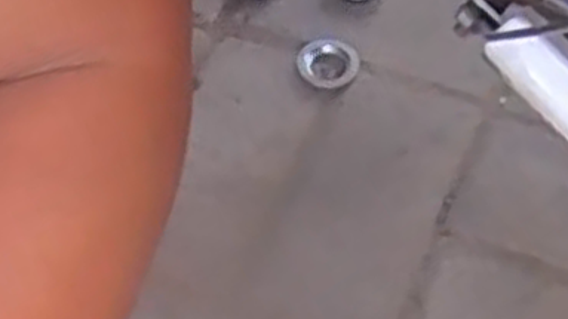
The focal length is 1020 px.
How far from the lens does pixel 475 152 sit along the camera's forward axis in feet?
2.145

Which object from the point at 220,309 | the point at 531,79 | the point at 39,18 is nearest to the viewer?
the point at 39,18

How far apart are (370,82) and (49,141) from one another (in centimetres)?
43.3

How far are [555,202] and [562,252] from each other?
0.115 ft

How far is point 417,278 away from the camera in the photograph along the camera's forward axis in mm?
609

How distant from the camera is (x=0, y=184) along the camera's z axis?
27.4cm

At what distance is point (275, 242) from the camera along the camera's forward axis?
618 mm

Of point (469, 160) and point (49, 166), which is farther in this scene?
point (469, 160)

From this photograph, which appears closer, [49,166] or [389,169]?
[49,166]

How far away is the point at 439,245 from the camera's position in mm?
621

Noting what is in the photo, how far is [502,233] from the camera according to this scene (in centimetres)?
62.0

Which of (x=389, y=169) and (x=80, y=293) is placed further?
(x=389, y=169)

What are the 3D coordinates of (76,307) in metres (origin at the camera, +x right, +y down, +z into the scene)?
(-0.055, 0.040, 0.273)

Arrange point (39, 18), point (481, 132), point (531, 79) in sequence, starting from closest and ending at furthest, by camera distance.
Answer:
point (39, 18) < point (531, 79) < point (481, 132)

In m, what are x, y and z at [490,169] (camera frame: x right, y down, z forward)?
(0.131, 0.007, 0.644)

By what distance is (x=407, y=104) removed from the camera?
684 mm

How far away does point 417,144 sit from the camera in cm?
66.0

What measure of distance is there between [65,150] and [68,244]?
0.086 ft

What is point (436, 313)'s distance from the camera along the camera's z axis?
1.950 ft

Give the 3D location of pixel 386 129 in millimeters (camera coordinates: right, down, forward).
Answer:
(67, -19, 668)

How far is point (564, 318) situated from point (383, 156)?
153mm

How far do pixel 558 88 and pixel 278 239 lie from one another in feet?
0.835

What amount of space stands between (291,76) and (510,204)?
172 mm
